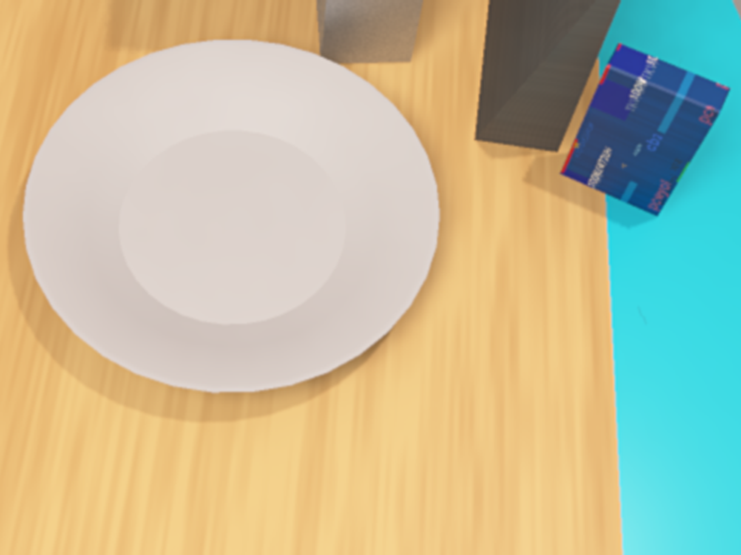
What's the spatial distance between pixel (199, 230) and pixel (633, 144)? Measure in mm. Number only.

182

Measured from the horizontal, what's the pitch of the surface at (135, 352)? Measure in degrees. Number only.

28

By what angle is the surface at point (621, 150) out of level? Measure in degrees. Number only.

90

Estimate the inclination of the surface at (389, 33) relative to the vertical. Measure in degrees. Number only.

0

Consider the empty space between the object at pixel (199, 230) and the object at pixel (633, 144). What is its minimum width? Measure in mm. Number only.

62

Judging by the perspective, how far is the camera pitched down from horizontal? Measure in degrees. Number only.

61

